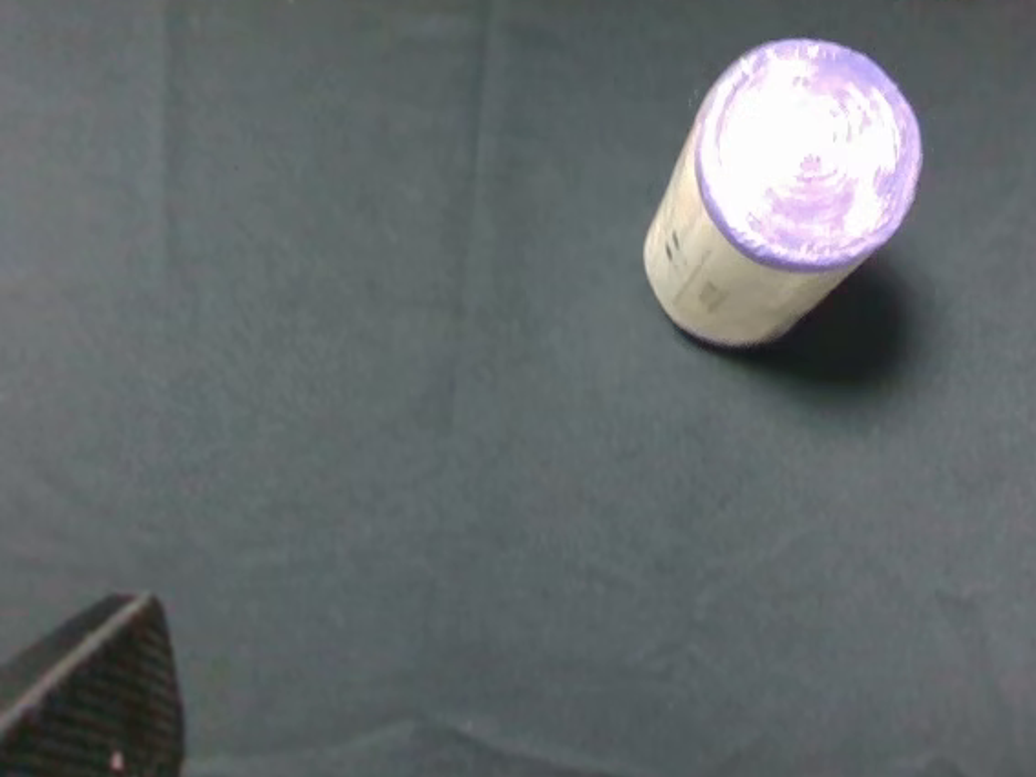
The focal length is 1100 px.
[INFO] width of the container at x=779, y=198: 6 cm
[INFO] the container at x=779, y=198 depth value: 30 cm
